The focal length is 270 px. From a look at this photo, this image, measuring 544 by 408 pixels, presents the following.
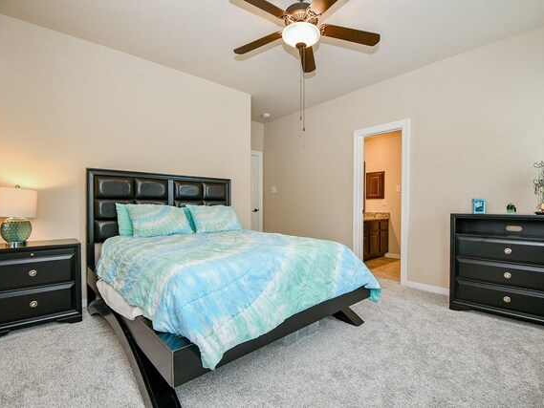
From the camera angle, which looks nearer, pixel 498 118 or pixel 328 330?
pixel 328 330

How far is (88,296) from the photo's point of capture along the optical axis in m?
2.87

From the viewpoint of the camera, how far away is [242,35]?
276cm

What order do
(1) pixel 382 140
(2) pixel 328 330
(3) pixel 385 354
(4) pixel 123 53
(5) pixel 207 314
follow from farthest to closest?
(1) pixel 382 140 > (4) pixel 123 53 > (2) pixel 328 330 > (3) pixel 385 354 > (5) pixel 207 314

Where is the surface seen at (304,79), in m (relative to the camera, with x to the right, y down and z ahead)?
(0.45, -1.70, 3.71)

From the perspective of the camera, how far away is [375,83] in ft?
12.3

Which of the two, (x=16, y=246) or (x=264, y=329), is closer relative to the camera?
(x=264, y=329)

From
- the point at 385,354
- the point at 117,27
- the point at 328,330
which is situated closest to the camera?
the point at 385,354

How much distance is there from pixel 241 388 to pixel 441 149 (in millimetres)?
3196

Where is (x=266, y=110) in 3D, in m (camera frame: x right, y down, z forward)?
(-0.10, -1.69, 4.91)

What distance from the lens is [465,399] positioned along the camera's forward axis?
1.42 m

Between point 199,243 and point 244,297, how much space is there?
3.17 feet

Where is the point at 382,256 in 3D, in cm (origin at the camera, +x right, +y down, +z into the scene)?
(220, 104, 531)

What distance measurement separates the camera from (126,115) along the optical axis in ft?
10.5

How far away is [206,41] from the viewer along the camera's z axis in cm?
288

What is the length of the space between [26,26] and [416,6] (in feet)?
11.7

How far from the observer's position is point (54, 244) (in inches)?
97.2

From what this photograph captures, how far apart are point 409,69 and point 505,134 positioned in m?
1.34

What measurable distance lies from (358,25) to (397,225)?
150 inches

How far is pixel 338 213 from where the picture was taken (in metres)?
4.29

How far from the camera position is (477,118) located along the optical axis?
9.43 ft

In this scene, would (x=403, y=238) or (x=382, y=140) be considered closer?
(x=403, y=238)

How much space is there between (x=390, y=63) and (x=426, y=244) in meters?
2.23
